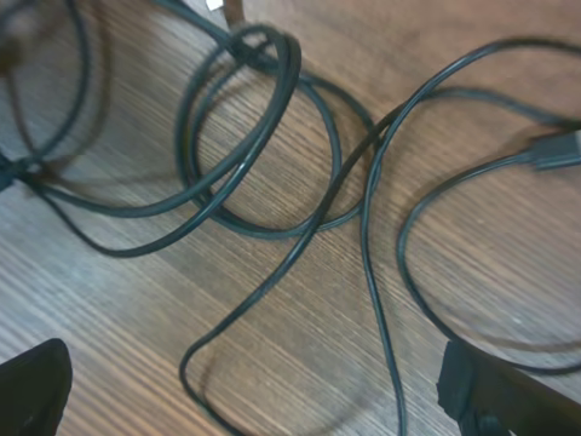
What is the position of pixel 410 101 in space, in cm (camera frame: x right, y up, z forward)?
(5.1, 4.9, 17.0)

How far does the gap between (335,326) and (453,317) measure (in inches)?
2.08

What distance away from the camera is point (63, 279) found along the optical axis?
204mm

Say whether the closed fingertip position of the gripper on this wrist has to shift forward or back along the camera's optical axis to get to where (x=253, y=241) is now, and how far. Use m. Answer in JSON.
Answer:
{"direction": "forward", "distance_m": 0.094}

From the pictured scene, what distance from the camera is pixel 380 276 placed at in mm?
184

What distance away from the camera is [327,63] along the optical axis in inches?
6.78

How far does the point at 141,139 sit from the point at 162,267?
6.4cm

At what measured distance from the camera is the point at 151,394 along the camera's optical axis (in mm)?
209

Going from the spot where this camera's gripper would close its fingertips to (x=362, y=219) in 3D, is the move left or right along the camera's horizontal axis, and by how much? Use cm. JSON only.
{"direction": "right", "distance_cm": 3.9}

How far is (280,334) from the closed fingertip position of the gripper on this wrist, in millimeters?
103

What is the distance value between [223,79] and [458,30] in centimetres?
10.1

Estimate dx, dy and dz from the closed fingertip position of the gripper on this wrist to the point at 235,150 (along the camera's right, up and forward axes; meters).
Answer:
(-0.012, 0.058, 0.043)

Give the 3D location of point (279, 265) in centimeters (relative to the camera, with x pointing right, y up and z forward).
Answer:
(-0.6, -2.3, 18.9)

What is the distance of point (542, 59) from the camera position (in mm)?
163

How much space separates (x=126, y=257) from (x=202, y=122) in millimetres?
80

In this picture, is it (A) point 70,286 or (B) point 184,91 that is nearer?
(B) point 184,91

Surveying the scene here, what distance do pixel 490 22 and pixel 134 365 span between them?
0.765 ft

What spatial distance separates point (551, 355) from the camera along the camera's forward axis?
18.1 cm

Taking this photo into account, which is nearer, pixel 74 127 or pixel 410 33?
pixel 410 33

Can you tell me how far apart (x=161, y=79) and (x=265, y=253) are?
0.097 meters

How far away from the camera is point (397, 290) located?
18.4 centimetres

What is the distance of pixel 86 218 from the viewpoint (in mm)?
197

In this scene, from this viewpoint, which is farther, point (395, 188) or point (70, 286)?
point (70, 286)

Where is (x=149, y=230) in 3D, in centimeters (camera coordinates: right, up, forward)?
(-7.1, -0.6, 19.4)

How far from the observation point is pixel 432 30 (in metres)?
0.166
